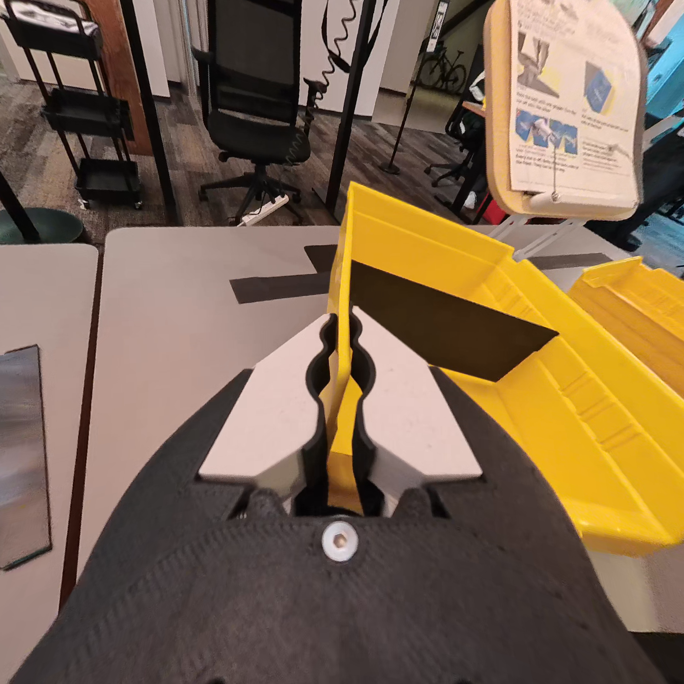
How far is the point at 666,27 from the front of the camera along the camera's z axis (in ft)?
9.501

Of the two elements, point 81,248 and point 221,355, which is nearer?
point 221,355

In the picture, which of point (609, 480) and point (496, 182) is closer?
point (609, 480)

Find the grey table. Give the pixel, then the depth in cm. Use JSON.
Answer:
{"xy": [207, 281], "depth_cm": 38.0}

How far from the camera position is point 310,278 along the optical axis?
1.412 ft

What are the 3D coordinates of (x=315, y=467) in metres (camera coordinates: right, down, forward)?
(-0.007, 0.032, 0.073)

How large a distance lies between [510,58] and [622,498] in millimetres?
441

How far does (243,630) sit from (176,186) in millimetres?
2359

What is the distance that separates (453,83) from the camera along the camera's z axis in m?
4.729

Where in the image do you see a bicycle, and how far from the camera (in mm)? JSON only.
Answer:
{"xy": [444, 70], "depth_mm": 4548}

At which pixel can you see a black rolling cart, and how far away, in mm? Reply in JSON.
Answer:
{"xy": [85, 111], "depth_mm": 1357}

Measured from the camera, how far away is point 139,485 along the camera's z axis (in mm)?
62

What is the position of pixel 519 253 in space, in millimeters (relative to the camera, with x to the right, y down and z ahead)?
(345, -172, 558)

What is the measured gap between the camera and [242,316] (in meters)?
0.355

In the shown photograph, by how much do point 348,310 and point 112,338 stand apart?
29.0cm

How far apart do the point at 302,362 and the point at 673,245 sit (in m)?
5.553

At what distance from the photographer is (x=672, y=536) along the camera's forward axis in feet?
0.496

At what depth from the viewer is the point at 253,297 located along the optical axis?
1.245ft

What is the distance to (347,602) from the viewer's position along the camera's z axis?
1.67 inches

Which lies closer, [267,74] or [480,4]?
[267,74]

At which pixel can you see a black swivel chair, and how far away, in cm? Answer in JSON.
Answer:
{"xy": [255, 111], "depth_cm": 166.8}
